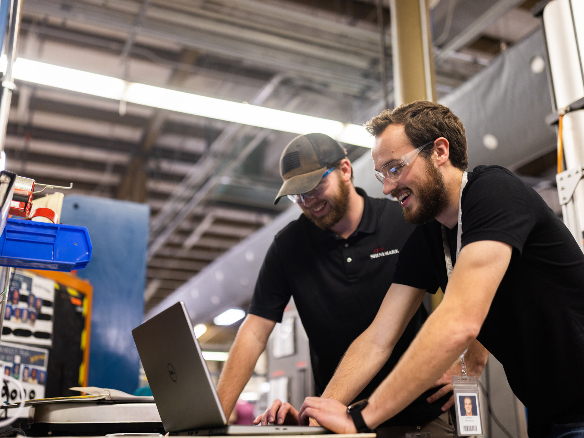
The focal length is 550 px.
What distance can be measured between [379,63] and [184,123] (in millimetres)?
2845

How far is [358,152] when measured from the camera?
669 cm

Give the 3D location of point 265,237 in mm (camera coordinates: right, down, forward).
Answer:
(-257, 181, 5449)

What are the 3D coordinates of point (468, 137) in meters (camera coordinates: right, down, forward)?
(1.12, -0.52, 3.55)

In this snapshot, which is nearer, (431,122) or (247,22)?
(431,122)

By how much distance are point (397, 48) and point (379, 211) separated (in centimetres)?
179

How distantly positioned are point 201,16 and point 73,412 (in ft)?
12.4

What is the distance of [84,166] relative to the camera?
7.93 metres

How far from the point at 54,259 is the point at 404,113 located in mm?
1031

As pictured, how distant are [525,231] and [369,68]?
4130 mm

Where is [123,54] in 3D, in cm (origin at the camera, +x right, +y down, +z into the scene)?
(-156, -152, 510)

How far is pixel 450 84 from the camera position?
591 cm

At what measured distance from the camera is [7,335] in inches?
96.5

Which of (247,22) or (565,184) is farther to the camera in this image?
(247,22)

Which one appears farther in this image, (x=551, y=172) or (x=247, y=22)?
(x=551, y=172)

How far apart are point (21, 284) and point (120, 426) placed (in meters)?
1.38

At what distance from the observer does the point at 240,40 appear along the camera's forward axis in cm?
471

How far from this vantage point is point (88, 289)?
3.11 metres

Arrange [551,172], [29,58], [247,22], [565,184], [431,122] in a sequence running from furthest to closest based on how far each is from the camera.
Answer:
1. [551,172]
2. [247,22]
3. [29,58]
4. [565,184]
5. [431,122]

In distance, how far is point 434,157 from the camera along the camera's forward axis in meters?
1.48

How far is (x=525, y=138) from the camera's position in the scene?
128 inches

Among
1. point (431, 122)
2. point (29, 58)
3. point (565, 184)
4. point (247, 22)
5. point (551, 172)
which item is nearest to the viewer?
point (431, 122)

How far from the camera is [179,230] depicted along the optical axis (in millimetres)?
9387
